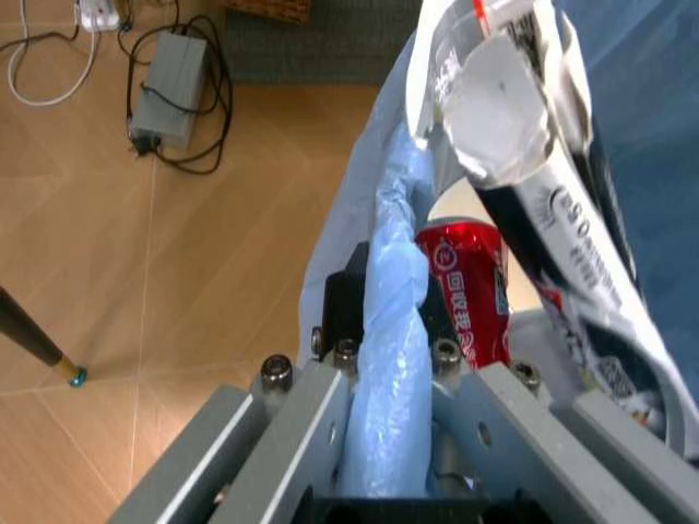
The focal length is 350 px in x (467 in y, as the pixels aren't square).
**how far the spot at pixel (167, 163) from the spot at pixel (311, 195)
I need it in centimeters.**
37.8

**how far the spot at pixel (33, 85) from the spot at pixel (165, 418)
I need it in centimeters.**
78.4

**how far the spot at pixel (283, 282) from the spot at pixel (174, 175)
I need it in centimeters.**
35.9

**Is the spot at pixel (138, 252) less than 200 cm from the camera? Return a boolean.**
true

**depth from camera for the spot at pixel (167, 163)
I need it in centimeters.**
91.5

